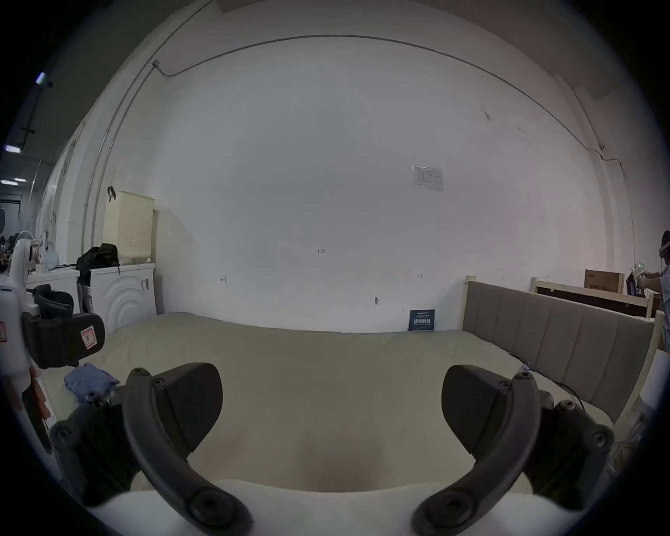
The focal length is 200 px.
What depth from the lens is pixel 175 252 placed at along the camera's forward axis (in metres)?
1.137

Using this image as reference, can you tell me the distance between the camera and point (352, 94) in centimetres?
106.7

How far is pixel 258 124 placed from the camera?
1.078 meters

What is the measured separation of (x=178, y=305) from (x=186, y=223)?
60.3 centimetres

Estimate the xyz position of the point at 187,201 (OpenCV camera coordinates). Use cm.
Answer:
(-106.4, -48.1, 111.5)

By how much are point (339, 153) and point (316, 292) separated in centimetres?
87.0

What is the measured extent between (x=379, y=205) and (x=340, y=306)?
0.642 metres

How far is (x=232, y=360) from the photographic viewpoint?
666 mm

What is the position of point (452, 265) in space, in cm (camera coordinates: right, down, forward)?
(75.7, -1.9, 113.4)

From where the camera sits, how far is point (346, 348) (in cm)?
87.2

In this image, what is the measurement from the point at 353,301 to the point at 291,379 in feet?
2.079

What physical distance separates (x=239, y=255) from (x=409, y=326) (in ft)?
3.761

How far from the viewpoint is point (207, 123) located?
42.03 inches

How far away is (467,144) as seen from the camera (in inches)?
42.61

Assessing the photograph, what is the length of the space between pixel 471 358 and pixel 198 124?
7.646 feet

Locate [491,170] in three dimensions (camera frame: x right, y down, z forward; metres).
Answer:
(1.208, -0.755, 1.090)

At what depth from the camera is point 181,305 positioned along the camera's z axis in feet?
3.791

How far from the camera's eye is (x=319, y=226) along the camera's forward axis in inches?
44.37
